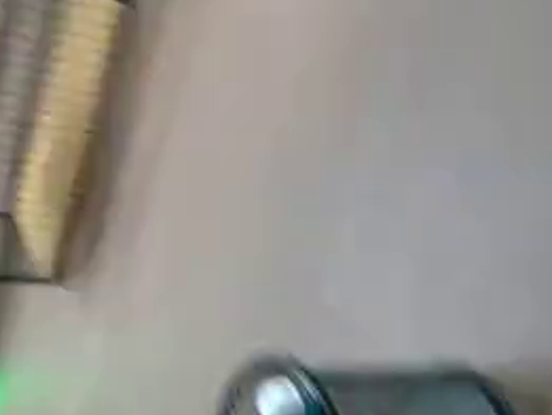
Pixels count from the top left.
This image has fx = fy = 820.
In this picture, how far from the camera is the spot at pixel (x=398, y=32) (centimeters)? roughly 40.3 cm
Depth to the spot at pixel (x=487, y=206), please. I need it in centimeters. roughly 35.1 cm
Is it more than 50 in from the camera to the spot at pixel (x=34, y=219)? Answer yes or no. no
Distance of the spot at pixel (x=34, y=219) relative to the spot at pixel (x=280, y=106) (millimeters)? roughly 390 mm
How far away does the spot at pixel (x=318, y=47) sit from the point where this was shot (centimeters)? roughly 45.7 cm
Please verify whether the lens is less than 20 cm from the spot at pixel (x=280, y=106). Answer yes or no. no
